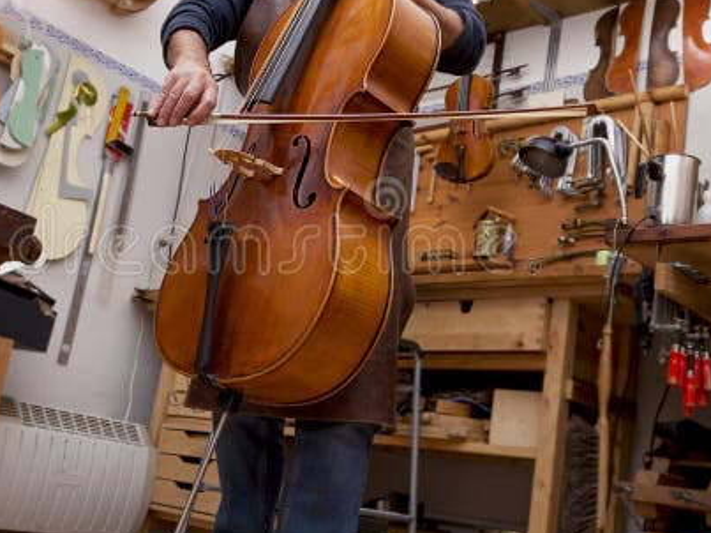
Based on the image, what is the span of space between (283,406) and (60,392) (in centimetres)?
216

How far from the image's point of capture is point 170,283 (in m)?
1.63

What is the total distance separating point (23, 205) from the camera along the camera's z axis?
3423 mm

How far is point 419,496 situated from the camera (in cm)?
328

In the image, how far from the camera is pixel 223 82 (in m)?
4.44

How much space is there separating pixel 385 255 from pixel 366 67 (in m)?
0.32

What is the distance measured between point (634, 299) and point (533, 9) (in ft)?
4.89

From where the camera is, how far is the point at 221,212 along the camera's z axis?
1619 mm

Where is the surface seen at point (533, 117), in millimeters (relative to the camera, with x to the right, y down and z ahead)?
(567, -479, 3169)

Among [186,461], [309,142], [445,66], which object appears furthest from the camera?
[186,461]

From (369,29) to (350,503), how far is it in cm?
79

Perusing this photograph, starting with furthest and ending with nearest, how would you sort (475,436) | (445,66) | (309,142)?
1. (475,436)
2. (445,66)
3. (309,142)

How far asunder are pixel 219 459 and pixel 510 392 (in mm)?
1123

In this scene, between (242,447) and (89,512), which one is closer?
(242,447)

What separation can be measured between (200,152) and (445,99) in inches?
42.8

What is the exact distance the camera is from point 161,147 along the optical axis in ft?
13.1

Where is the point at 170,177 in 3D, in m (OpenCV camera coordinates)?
(-0.77, -0.37, 4.02)

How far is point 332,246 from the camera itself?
142cm

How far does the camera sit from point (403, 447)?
113 inches

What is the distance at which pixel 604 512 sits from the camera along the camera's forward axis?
2564 millimetres

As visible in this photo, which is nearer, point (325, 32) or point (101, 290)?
point (325, 32)

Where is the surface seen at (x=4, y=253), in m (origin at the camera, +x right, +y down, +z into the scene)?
(-0.87, -0.03, 2.35)
